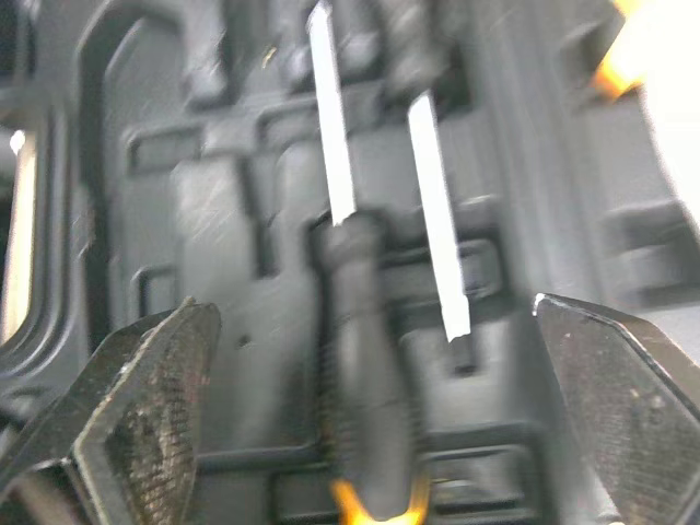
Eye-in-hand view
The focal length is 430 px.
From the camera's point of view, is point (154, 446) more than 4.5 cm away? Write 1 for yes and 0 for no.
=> 1
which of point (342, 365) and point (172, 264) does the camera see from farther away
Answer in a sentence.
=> Comparing point (342, 365) with point (172, 264), the object at greater depth is point (172, 264).
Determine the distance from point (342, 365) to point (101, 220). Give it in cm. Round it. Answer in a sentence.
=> The real-world distance between point (342, 365) and point (101, 220) is approximately 10 cm.
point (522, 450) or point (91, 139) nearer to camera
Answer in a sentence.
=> Between point (91, 139) and point (522, 450), the nearer to the camera turns out to be point (522, 450).
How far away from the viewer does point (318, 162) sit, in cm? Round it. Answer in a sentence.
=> The depth at point (318, 162) is 13 cm.
